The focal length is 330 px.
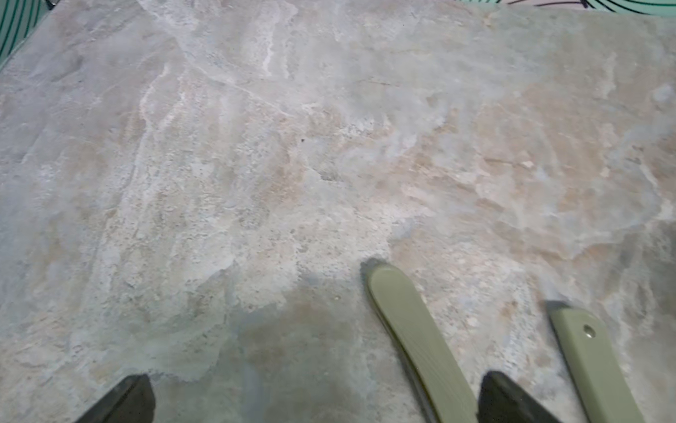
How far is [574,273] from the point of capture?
0.200 m

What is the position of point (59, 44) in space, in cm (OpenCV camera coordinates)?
(-23.1, -13.0, 25.3)

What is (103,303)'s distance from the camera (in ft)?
0.507

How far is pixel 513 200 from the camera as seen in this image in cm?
22.3

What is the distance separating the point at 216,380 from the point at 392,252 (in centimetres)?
10.7

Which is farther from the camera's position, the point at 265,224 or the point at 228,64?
the point at 228,64

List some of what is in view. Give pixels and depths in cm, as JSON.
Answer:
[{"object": "olive knife", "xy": [419, 348], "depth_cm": 15.7}]

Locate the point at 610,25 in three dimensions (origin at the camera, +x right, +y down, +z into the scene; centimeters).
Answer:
(28.7, -18.5, 37.1)

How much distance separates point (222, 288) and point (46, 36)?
27.1cm

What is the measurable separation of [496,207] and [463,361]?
95 mm

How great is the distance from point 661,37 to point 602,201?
0.264 m

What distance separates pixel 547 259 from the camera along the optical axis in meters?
0.203

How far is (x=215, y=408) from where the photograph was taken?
0.459 ft

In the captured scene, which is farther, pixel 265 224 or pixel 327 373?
pixel 265 224

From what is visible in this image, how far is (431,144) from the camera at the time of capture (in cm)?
24.1

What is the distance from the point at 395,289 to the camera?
0.559 ft

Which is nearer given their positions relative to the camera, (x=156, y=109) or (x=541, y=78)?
(x=156, y=109)

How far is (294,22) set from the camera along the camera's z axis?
303mm
